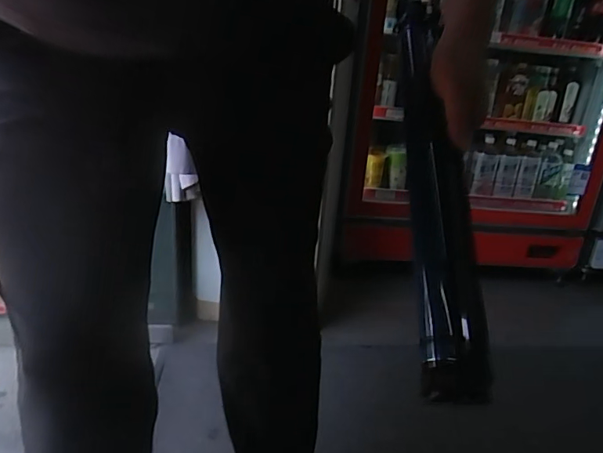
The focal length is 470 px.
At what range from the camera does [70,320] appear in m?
0.411

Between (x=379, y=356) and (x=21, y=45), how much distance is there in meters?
1.029

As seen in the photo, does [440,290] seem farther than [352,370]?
No

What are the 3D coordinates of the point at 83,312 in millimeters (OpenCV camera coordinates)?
(-185, 74, 412)

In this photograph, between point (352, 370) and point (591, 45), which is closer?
point (352, 370)

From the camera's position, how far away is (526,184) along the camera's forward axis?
5.097ft

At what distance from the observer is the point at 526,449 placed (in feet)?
4.446

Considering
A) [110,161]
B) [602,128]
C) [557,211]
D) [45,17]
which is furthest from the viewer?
[557,211]

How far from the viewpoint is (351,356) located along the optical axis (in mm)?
1250

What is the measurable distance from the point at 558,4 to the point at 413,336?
1119mm

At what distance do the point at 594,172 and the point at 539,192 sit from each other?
17.5cm

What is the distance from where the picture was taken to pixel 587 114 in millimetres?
1512

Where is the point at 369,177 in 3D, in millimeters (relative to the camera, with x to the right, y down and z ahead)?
(230, -163, 1563)

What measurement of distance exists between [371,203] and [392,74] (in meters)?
0.439

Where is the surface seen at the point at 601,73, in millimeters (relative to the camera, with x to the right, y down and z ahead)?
(995, -506, 1499)

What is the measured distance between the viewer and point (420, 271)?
37.8cm

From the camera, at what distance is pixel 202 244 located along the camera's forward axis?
47.76 inches

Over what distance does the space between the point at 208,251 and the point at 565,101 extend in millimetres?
1296

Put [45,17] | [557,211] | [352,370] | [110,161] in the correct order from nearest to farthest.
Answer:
[45,17]
[110,161]
[352,370]
[557,211]

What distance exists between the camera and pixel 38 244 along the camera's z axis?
41.0 centimetres

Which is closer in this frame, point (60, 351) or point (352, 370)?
point (60, 351)

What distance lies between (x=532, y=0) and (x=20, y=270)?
159.0cm

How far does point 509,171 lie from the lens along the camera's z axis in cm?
153.8
